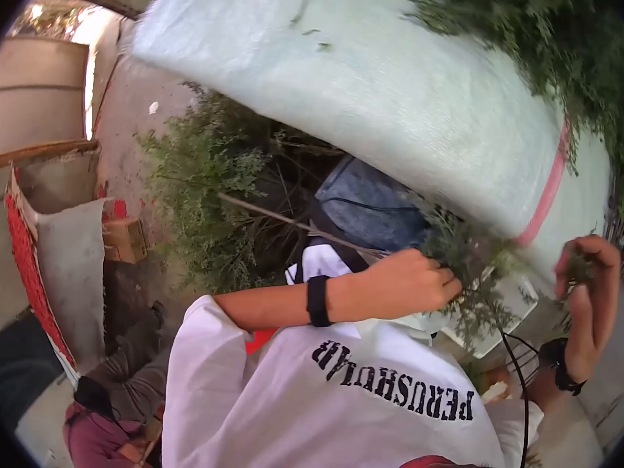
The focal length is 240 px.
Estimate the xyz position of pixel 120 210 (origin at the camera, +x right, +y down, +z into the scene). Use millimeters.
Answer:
(-1161, -134, 1106)

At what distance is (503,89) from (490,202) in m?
0.14

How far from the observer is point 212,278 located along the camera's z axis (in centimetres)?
70.6

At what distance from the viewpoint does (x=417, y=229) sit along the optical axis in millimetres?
313

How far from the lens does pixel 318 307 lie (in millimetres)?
266

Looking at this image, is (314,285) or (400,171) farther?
(314,285)

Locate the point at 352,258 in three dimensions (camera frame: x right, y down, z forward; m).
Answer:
(0.057, 0.035, 0.338)

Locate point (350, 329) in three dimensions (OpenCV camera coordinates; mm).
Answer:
(48, 121, 285)

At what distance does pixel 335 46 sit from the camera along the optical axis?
0.18 metres

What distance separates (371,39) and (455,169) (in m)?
0.16

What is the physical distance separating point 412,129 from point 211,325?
12.22 inches

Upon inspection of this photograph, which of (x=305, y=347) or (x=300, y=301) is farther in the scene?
(x=300, y=301)

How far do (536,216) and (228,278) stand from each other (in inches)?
31.90

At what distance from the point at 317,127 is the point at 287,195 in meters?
0.53

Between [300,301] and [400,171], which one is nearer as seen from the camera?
[400,171]

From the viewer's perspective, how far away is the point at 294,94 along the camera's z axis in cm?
20.7

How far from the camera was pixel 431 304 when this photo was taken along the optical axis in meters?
0.22

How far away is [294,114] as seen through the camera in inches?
8.82

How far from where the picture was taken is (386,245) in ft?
1.07

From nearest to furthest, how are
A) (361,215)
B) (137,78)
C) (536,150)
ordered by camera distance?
(536,150)
(361,215)
(137,78)

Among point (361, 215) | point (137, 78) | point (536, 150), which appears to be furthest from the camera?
point (137, 78)

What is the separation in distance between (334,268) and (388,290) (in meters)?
0.12

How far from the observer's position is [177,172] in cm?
47.7
